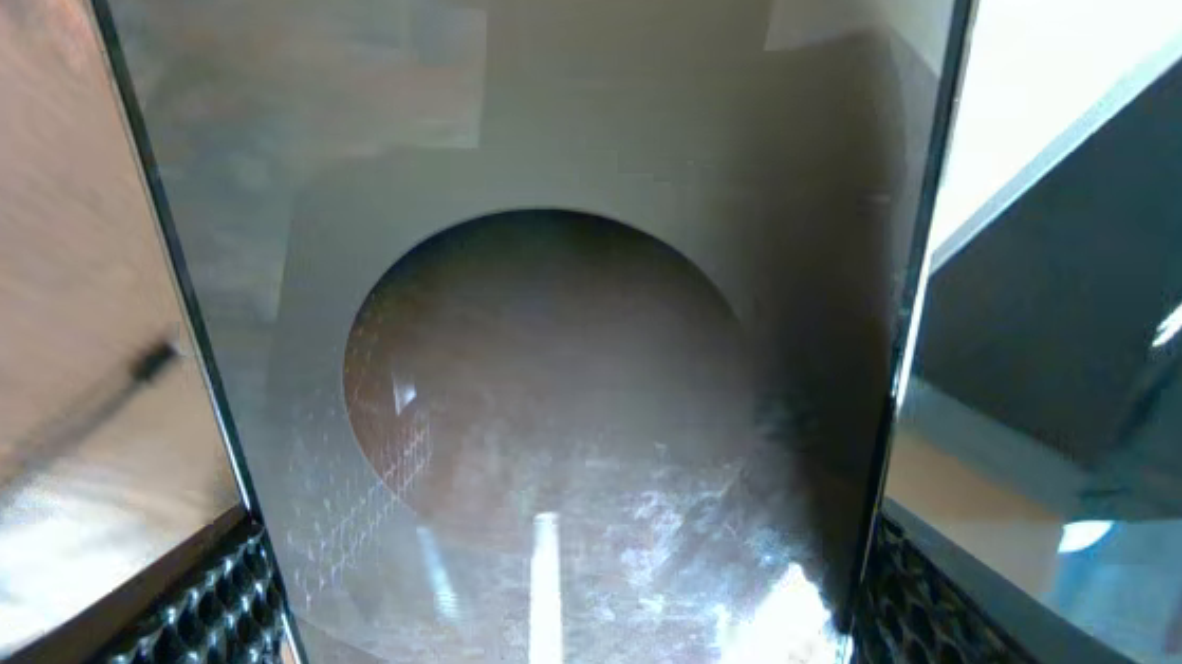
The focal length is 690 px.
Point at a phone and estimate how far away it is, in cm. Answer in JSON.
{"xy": [540, 146], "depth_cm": 6.5}
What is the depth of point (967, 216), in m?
0.60
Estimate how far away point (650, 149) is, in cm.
6.5
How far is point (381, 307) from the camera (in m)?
0.07
